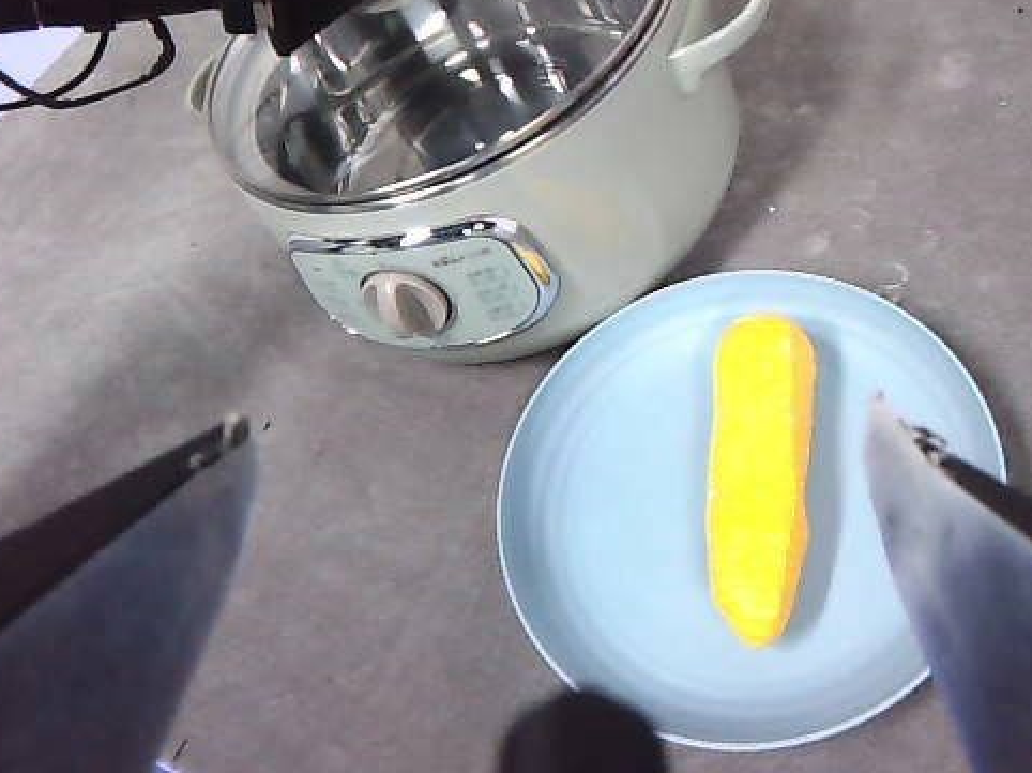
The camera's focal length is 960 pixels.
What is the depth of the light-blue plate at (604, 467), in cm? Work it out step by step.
Actual span ≈ 19.3 cm
Opposite edges: (655, 724), (825, 280)
Span in pixels = √((825 − 655)² + (724 − 280)²) = 475 px
Distance from the camera = focal length × actual span / span in pixels = 960 × 19.3 / 475 = 39.0 cm
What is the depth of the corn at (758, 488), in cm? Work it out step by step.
Actual span ≈ 12.7 cm
Opposite edges: (752, 645), (766, 316)
Span in pixels = √((766 − 752)² + (645 − 316)²) = 329 px
Distance from the camera = focal length × actual span / span in pixels = 960 × 12.7 / 329 = 37.1 cm
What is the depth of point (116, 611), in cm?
9.5
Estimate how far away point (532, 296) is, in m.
0.413
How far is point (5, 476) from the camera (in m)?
0.556
